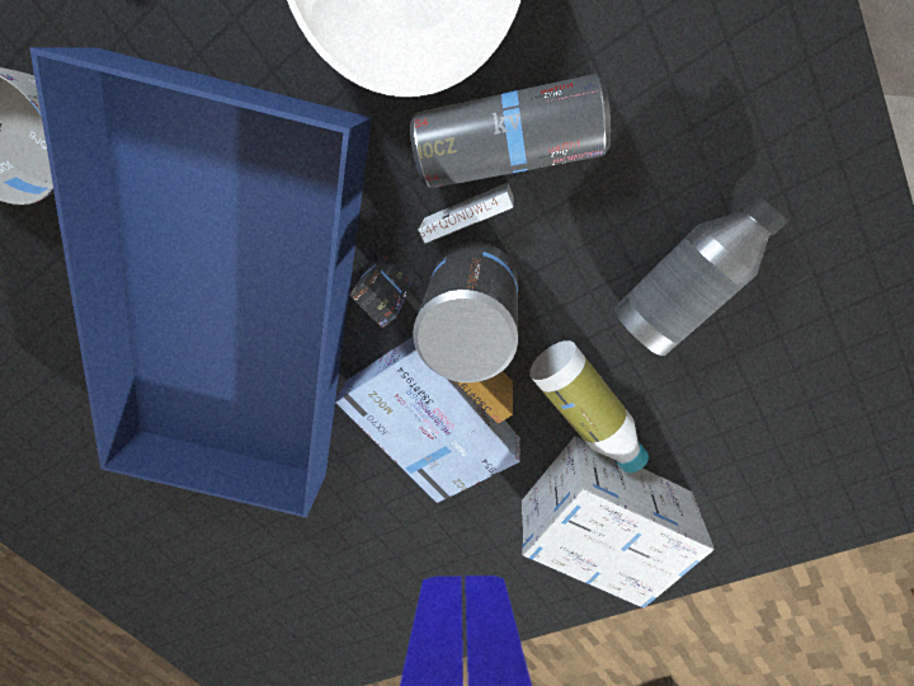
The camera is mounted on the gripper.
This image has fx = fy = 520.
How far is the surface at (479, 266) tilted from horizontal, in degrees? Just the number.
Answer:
90
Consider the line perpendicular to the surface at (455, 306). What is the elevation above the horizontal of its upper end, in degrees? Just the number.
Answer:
90
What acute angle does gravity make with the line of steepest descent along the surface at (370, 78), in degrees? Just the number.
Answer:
19
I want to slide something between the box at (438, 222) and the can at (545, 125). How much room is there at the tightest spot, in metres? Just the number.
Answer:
0.012
